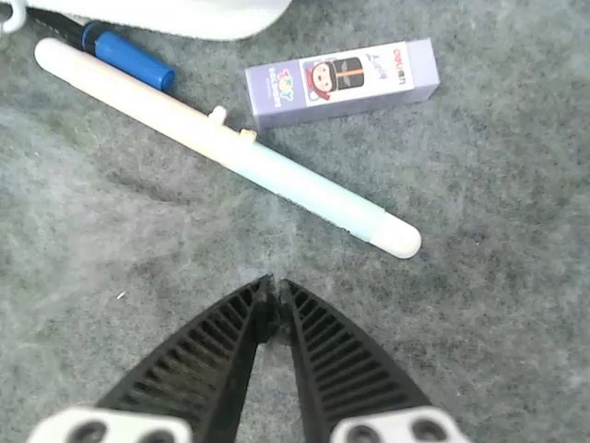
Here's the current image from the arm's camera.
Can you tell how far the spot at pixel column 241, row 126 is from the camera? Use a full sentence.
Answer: The camera is separated from the spot at pixel column 241, row 126 by 144 mm.
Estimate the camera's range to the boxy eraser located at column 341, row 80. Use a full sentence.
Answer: Along the camera's viewing axis, the boxy eraser located at column 341, row 80 is 131 mm out.
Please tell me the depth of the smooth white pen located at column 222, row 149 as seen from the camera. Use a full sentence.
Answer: The picture puts the smooth white pen located at column 222, row 149 at a depth of 135 mm.
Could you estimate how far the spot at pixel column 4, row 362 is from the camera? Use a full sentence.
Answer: The camera sees the spot at pixel column 4, row 362 at a depth of 136 mm.
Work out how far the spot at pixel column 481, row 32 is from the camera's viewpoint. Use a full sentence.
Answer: Looking through the camera, the spot at pixel column 481, row 32 is about 147 mm away.
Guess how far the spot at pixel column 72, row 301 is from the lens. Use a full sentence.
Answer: The spot at pixel column 72, row 301 lies at roughly 138 mm from the camera.
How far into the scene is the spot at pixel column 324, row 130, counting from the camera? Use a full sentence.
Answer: In camera coordinates, the spot at pixel column 324, row 130 has a depth of 144 mm.
